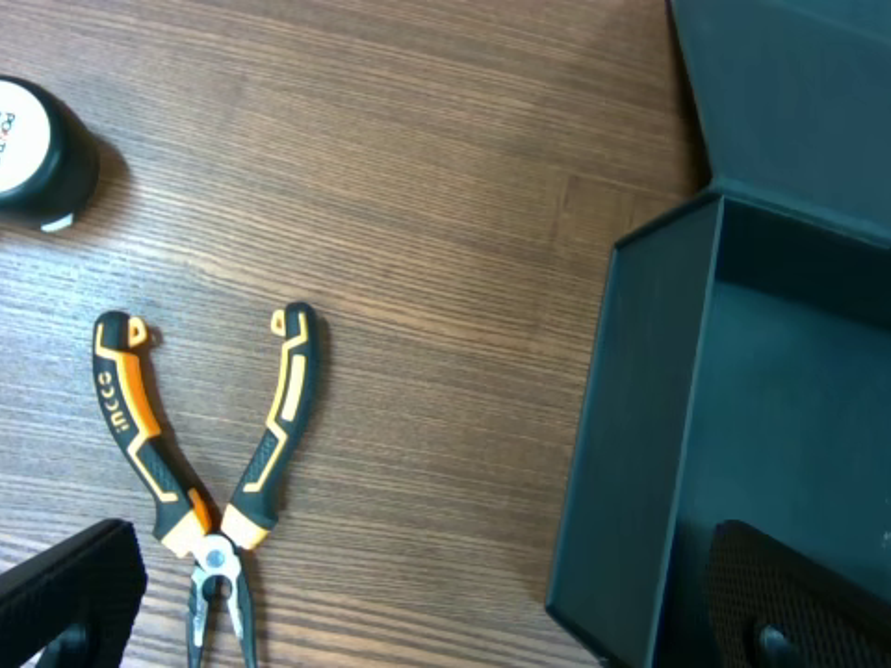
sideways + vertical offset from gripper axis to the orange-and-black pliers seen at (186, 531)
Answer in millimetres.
95 to the left / 101 down

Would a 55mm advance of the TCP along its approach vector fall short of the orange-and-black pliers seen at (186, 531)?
yep

